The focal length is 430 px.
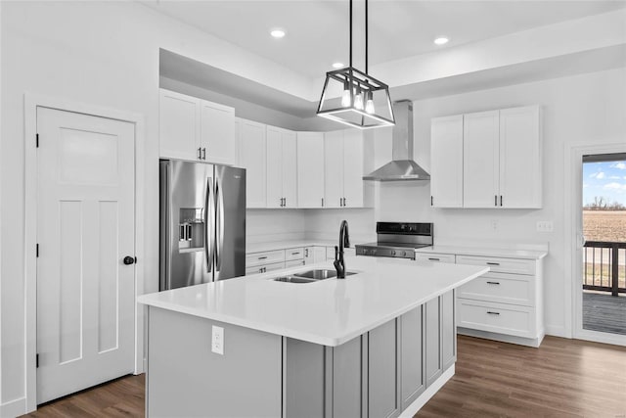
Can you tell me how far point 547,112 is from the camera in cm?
450

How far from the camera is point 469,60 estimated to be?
422 centimetres

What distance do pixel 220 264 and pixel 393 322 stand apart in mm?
1889

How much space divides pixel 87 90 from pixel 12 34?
0.53 m

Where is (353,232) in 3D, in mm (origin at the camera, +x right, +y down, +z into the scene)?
(561, 325, 5902)

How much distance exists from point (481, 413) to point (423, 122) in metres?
3.47

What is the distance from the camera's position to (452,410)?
2.82 metres

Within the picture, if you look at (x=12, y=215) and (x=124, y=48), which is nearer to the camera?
(x=12, y=215)

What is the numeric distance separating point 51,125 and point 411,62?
3.45m

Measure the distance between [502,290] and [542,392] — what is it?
1253mm

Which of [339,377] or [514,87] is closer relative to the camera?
[339,377]

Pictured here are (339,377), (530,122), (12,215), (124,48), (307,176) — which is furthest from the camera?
(307,176)

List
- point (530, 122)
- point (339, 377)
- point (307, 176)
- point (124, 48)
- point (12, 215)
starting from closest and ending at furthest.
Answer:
point (339, 377), point (12, 215), point (124, 48), point (530, 122), point (307, 176)

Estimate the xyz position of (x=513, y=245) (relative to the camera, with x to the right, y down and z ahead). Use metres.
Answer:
(2.18, 0.39, 4.66)

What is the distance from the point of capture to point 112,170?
10.7 ft

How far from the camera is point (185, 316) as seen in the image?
82.0 inches

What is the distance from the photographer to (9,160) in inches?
106

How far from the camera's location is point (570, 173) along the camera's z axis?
4.37 meters

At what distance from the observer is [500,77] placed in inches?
174

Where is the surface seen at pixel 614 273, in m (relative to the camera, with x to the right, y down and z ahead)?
(3.01, 0.64, 4.25)

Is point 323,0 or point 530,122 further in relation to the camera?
point 530,122

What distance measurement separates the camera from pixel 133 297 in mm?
3385

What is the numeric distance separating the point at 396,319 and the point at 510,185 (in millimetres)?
2660
